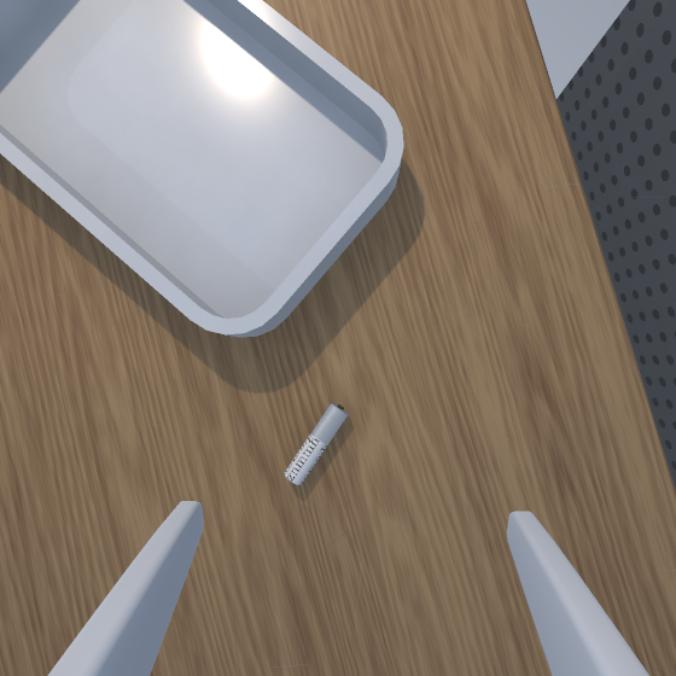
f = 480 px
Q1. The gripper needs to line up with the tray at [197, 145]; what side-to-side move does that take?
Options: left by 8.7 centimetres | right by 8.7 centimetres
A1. left by 8.7 centimetres

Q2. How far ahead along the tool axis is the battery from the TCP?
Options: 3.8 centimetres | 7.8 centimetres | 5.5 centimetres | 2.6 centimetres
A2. 7.8 centimetres

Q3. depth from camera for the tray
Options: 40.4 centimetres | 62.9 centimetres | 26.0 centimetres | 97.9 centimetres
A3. 26.0 centimetres

